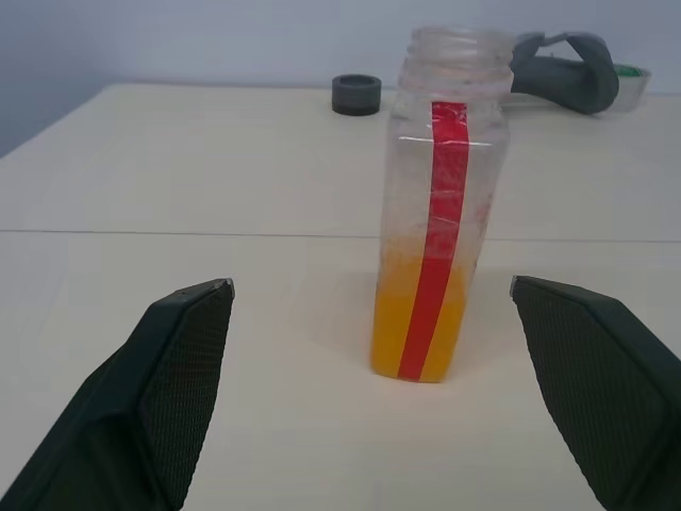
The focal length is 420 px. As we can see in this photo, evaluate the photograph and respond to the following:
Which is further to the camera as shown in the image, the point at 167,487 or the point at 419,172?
the point at 419,172

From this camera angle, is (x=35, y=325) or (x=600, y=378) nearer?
(x=600, y=378)

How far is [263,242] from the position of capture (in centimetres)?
30.1

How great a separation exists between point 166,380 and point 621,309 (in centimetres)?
8.0

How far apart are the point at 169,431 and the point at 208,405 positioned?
1.7 centimetres

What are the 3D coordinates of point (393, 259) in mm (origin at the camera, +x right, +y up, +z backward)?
(23, -1, -174)

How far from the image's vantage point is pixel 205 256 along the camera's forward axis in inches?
11.29

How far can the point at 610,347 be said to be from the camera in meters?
0.068

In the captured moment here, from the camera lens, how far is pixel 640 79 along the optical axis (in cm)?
53.5

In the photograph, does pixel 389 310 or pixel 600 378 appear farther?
pixel 389 310

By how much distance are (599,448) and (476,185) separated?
101 mm

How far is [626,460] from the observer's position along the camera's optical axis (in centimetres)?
6.4

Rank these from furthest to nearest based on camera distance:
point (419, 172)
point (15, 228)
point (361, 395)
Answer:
1. point (15, 228)
2. point (361, 395)
3. point (419, 172)

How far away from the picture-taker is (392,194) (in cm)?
15.9

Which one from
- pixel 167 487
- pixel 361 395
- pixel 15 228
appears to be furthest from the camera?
pixel 15 228

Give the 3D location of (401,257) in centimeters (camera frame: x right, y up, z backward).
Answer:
(2.6, 0.0, -17.1)

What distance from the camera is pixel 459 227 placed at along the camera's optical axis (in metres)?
0.160

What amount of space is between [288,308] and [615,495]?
0.197 meters

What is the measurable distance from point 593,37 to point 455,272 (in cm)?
46.9

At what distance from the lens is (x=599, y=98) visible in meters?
0.509

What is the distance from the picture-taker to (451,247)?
0.164 metres

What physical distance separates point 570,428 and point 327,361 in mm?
152

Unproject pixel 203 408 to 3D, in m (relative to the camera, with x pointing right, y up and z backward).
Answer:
(-0.026, -0.029, -0.080)
